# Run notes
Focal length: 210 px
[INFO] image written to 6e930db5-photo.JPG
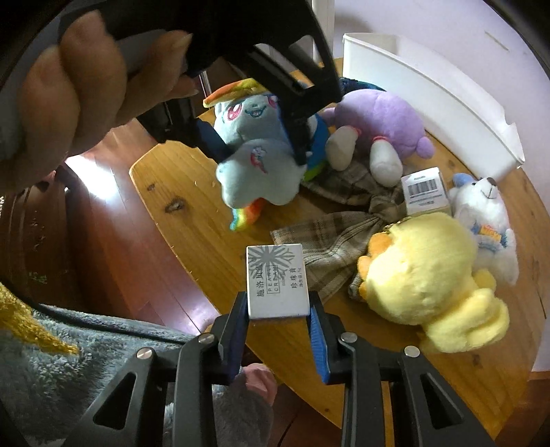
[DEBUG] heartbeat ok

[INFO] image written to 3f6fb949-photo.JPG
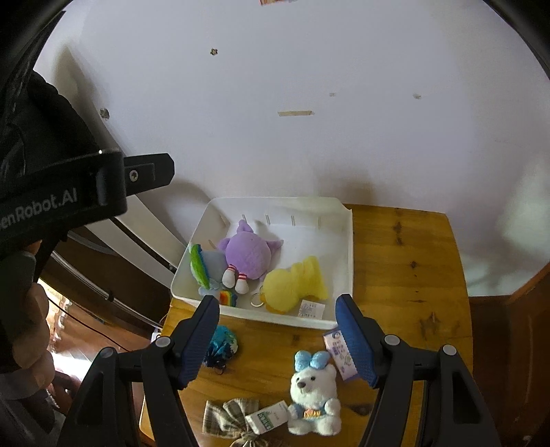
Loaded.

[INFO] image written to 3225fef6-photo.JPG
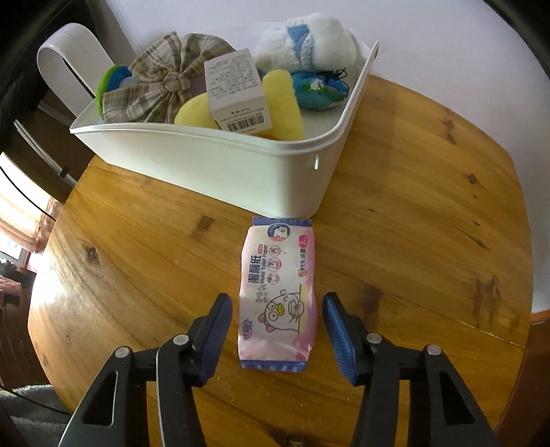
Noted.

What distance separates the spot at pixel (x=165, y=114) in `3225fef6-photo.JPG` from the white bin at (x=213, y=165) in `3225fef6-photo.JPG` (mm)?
I get 110 mm.
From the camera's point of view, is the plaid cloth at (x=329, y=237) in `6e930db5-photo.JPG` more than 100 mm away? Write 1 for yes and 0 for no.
1
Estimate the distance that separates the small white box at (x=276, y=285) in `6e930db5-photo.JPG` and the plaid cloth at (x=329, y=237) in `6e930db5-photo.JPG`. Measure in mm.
My estimate is 112 mm.
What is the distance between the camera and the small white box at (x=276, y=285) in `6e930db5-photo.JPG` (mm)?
Close to 108 mm.
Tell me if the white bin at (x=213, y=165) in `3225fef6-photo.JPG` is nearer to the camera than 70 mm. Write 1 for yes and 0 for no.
0
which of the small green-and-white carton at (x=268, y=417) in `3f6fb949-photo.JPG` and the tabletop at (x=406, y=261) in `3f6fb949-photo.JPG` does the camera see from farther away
The tabletop is the farther one.
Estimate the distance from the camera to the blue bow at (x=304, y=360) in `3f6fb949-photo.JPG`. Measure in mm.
About 285 mm from the camera.
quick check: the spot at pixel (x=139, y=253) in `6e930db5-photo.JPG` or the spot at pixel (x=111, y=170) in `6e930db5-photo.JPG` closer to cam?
The spot at pixel (x=139, y=253) in `6e930db5-photo.JPG` is nearer.
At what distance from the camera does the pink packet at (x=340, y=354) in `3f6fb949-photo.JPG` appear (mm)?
Depth: 283 mm.
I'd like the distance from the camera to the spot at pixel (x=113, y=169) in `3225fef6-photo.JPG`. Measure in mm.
Maybe 192 mm.
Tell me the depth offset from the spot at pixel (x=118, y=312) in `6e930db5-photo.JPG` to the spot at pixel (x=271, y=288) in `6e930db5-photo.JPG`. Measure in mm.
-798 mm.
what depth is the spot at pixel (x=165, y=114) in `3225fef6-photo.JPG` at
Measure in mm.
Roughly 156 mm from the viewpoint.
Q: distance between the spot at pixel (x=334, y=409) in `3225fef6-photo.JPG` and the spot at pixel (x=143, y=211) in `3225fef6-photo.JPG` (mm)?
About 213 mm apart.
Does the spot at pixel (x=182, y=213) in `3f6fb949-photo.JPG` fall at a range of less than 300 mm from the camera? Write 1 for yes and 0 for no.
0
